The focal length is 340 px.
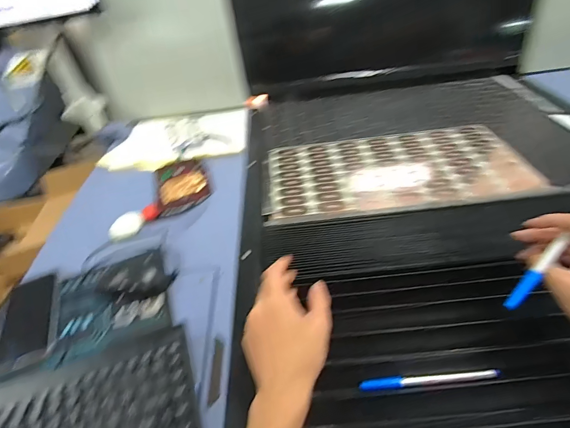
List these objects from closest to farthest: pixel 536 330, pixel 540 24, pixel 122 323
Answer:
pixel 536 330, pixel 122 323, pixel 540 24

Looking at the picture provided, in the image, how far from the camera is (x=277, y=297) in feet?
1.172

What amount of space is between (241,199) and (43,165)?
1172mm

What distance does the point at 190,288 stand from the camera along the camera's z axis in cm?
51.3

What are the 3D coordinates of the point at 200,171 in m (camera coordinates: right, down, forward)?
(-0.185, -0.093, 0.757)

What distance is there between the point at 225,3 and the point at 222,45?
0.098m

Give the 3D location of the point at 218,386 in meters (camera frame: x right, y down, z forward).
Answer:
(-0.076, 0.198, 0.396)

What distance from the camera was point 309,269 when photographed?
0.542 metres

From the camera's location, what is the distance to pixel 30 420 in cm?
36.3

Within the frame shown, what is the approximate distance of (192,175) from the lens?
754mm

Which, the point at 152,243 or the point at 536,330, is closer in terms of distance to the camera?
the point at 536,330

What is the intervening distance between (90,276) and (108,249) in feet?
0.225

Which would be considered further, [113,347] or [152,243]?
[152,243]

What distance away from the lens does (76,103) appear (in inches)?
36.35

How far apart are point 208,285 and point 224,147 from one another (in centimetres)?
41.3

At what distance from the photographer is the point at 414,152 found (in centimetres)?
72.9

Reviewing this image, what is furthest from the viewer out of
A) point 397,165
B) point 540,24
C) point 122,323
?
point 540,24

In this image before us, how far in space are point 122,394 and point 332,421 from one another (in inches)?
9.13

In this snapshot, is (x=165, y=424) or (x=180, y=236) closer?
(x=165, y=424)

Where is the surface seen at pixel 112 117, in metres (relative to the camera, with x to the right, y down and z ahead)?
(-0.501, -0.279, 0.998)

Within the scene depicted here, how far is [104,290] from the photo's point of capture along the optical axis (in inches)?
20.53

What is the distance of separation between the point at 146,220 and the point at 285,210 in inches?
11.16

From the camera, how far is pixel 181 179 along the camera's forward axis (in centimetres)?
75.2
